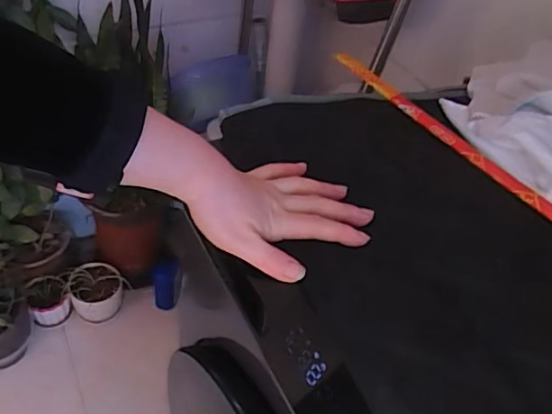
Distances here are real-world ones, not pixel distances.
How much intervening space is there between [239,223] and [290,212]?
0.177 ft

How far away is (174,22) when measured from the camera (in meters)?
1.258

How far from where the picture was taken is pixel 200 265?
54.70 inches

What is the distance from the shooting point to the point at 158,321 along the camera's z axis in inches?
53.56

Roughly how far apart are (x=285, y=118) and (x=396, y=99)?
130 millimetres

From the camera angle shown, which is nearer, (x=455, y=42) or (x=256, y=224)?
(x=256, y=224)

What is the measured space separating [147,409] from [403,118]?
0.923 m

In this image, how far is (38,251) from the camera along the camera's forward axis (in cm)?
128.2

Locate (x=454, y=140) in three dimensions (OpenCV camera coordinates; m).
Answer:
(0.167, -0.061, 0.556)

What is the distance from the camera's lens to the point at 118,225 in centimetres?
125.9

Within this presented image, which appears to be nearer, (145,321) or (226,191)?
(226,191)

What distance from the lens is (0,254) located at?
3.709 ft

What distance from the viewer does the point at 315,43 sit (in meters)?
1.168

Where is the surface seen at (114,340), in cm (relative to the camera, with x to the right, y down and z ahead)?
(-40.7, 33.7, 130.6)

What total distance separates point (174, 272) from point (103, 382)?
312mm

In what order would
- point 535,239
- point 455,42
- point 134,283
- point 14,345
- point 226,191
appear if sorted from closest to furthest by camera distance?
point 226,191, point 535,239, point 14,345, point 455,42, point 134,283

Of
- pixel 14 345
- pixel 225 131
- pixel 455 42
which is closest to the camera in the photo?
pixel 225 131

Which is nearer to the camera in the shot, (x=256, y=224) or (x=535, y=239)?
(x=256, y=224)

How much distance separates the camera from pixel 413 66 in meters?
1.326

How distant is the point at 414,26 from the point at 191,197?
0.985 m

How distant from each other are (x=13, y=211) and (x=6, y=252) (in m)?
0.096

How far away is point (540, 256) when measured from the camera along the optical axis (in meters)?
0.458

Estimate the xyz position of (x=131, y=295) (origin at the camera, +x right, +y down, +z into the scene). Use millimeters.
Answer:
(-381, 234, 1378)
